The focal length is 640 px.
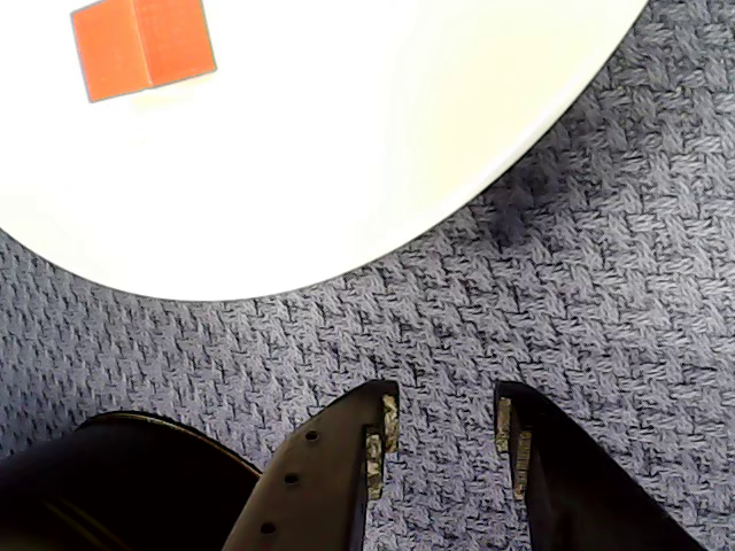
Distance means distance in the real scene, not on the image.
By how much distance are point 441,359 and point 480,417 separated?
1.6 cm

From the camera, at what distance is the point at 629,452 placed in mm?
123

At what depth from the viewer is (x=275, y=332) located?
0.161 m

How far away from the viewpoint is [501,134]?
9.7cm

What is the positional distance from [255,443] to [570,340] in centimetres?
10.5

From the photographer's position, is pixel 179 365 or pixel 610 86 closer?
pixel 610 86

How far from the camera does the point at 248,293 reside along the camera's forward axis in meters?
0.121

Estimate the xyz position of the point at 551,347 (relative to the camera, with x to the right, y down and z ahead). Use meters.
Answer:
(0.028, 0.015, 0.124)

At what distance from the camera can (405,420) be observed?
15.0 centimetres

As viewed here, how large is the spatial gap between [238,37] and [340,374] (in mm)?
87

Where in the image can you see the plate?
(345, 149)

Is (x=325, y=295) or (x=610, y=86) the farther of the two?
(x=325, y=295)

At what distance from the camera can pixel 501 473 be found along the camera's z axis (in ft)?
0.469

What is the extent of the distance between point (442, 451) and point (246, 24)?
11.2cm

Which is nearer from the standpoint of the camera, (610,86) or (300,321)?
(610,86)

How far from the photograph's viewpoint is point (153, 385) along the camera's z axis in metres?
0.190

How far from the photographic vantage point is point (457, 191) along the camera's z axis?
0.339ft

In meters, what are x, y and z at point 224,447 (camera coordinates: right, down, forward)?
(-0.060, 0.056, 0.187)
